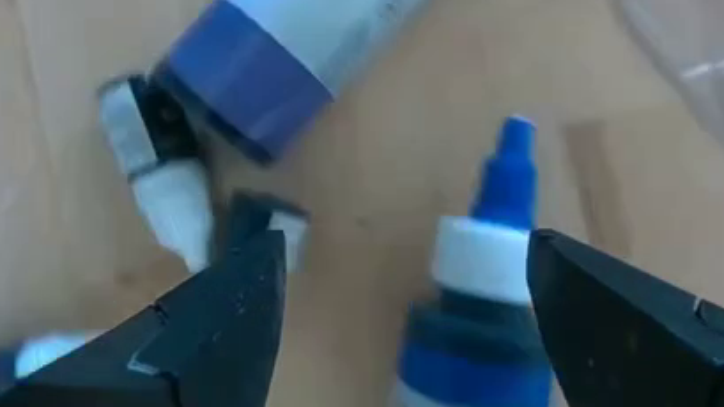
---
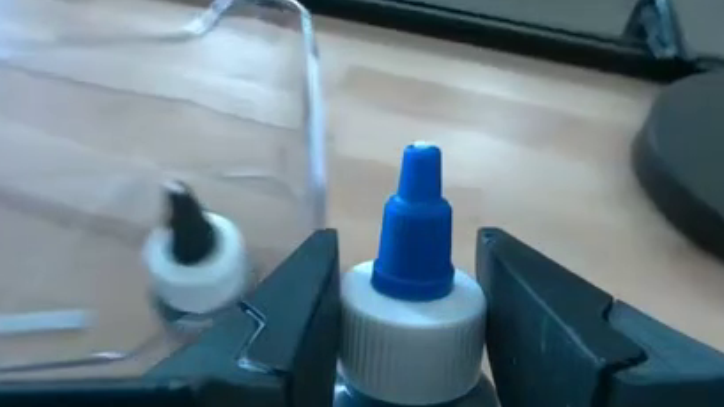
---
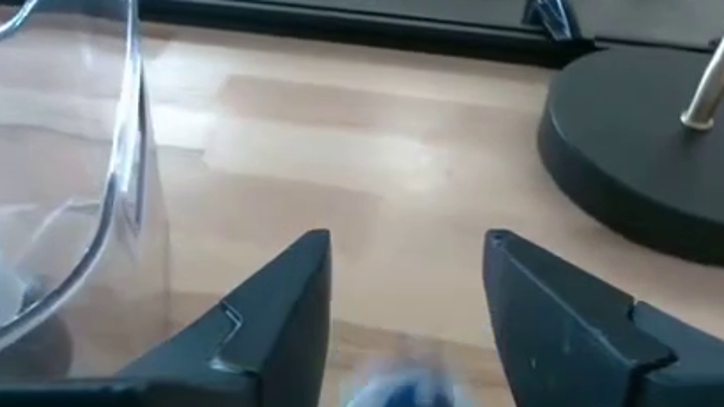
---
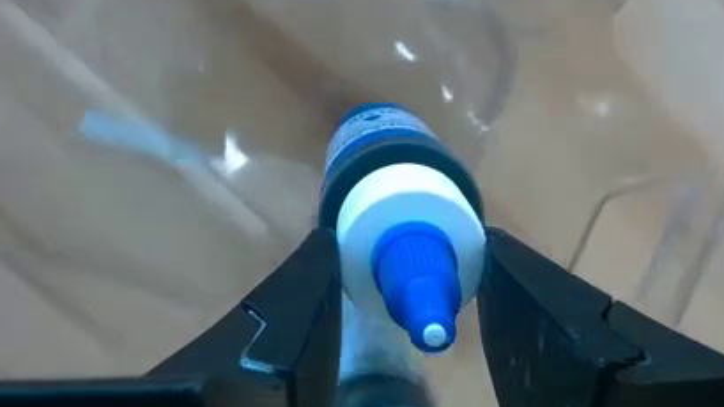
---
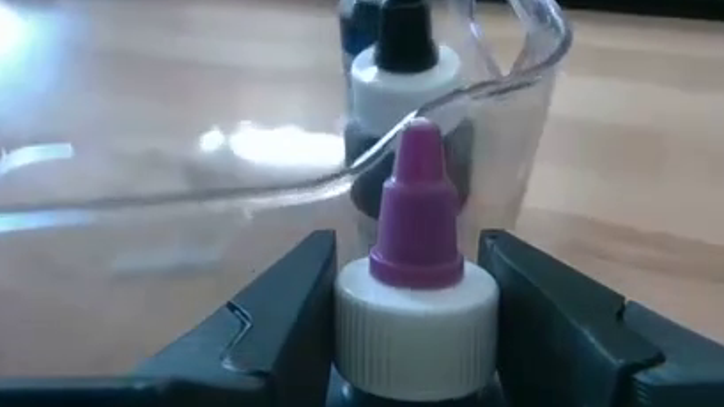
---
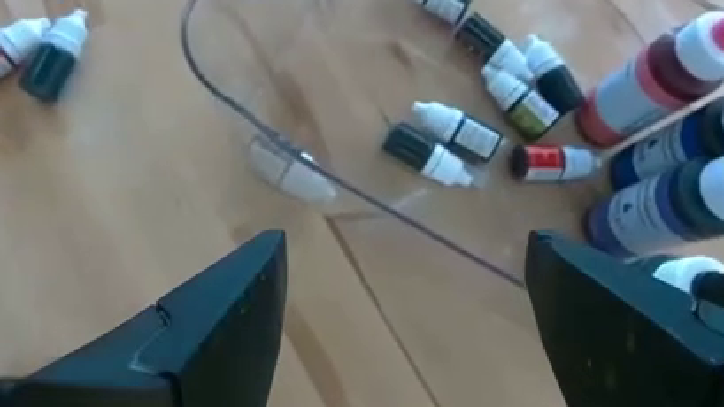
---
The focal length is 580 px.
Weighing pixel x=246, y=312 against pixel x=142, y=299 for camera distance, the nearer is pixel x=246, y=312.
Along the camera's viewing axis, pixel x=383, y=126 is 0.31 meters out.
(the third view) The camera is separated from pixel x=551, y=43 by 0.36 meters.
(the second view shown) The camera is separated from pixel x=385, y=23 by 0.43 meters.
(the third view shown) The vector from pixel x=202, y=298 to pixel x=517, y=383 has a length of 0.17 meters.
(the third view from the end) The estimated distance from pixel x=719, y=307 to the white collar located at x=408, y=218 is 0.22 meters.
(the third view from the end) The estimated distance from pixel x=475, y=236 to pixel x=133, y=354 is 0.18 meters.
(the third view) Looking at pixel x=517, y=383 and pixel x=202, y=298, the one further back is pixel x=202, y=298.
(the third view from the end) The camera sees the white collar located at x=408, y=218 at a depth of 0.10 meters.
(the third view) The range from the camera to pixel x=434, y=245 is 0.26 meters.
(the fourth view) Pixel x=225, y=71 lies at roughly 0.20 meters from the camera.
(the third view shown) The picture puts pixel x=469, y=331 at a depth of 0.23 meters.
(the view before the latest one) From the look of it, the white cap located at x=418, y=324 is 0.08 meters from the camera.
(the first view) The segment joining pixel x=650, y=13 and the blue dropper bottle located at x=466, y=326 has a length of 0.09 meters.
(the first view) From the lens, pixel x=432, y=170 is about 0.15 meters away.
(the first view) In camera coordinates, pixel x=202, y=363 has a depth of 0.07 meters.
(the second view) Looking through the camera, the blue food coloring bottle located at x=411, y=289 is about 0.09 meters away.
